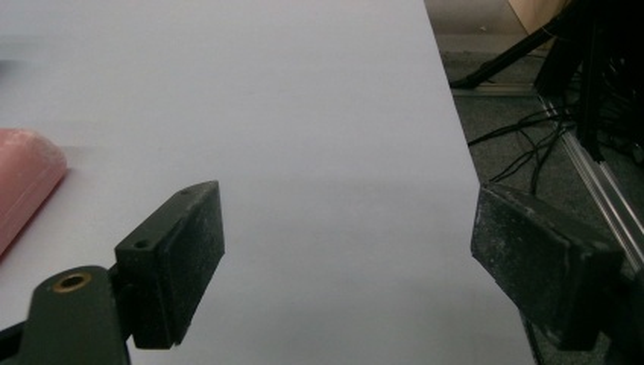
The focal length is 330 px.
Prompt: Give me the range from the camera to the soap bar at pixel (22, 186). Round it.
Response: about 15 centimetres

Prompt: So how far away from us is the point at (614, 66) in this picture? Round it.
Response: about 84 centimetres

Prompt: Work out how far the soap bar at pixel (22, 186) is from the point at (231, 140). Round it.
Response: about 9 centimetres

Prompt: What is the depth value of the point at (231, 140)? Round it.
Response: about 18 centimetres

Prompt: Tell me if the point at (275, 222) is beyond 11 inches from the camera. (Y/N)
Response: N

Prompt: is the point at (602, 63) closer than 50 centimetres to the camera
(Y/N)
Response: N

